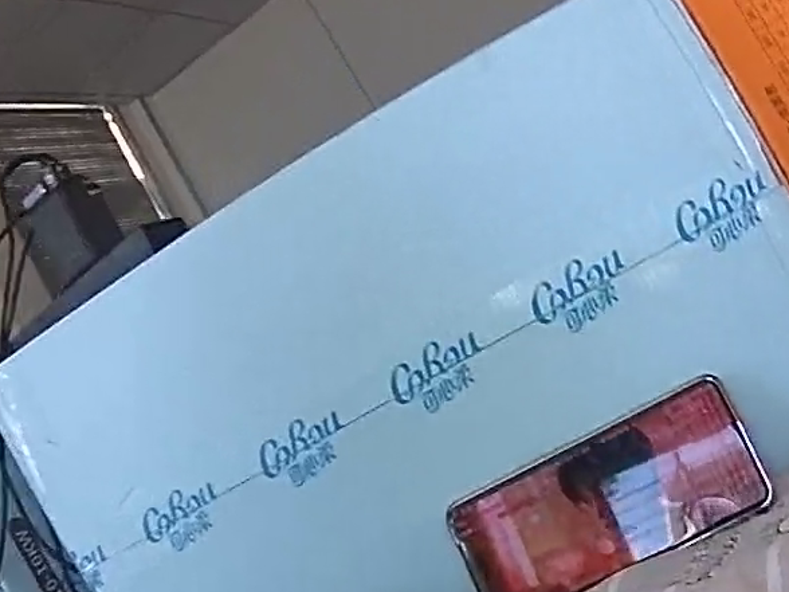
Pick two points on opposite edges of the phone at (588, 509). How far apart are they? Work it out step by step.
Actual size: about 16.2 cm
Opposite edges: (466, 567), (748, 435)
Size in the image = sqrt((748 - 466)^2 + (567 - 435)^2) = 311 px
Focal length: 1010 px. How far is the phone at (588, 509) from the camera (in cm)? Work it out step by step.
Depth = focal length * actual size / size in the image = 1010 * 16.2 / 311 = 52.6 cm
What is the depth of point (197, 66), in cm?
437.7
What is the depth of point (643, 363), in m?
0.507
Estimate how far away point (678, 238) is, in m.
0.495
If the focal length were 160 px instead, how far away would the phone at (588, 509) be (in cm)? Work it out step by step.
Depth = focal length * actual size / size in the image = 160 * 16.2 / 311 = 8.3 cm
